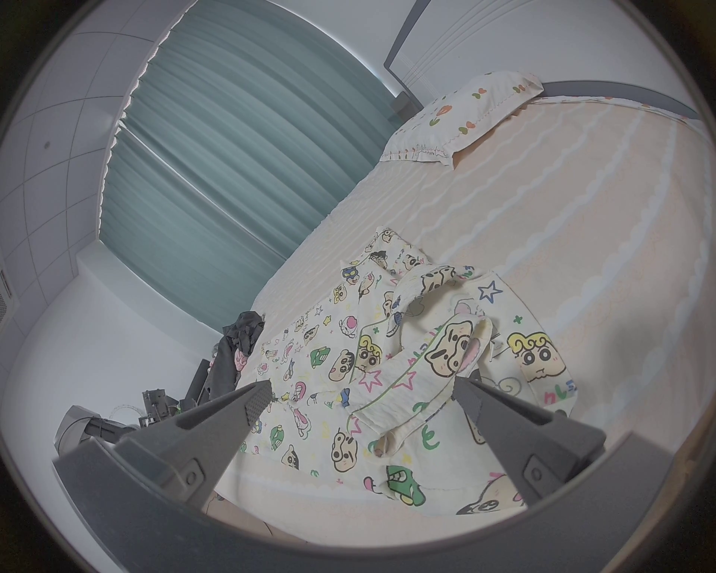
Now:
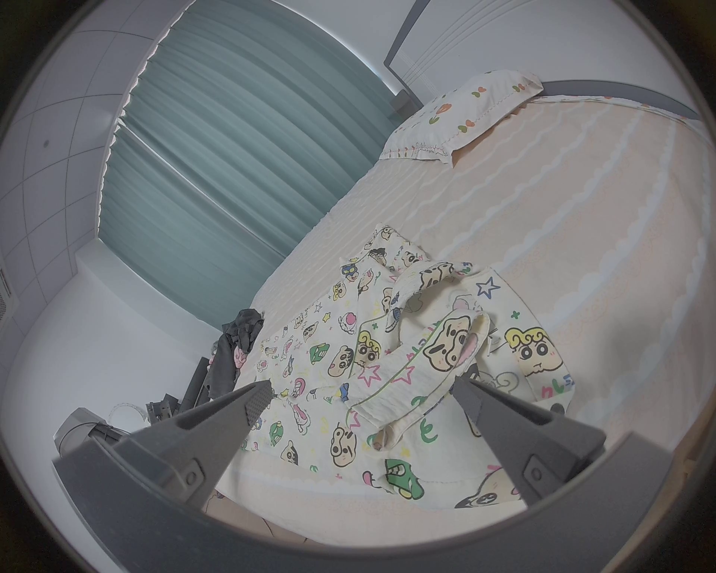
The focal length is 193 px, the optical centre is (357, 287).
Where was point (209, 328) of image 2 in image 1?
[210, 330]
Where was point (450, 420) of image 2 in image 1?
[452, 427]
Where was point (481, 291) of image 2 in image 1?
[483, 295]
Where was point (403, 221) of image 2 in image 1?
[404, 223]
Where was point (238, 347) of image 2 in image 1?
[239, 350]
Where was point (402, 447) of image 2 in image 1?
[404, 453]
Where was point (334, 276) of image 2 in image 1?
[335, 279]
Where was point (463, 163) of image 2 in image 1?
[464, 165]
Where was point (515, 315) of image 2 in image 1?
[517, 319]
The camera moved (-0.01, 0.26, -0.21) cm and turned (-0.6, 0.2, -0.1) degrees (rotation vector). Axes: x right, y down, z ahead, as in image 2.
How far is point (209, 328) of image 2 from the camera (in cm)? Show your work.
Match in image 1: (210, 330)
Lens distortion: too large to triangulate
Estimated depth ≈ 227.8 cm
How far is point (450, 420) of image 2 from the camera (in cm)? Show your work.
Match in image 1: (452, 427)
Lens distortion: too large to triangulate
Estimated depth ≈ 12.0 cm
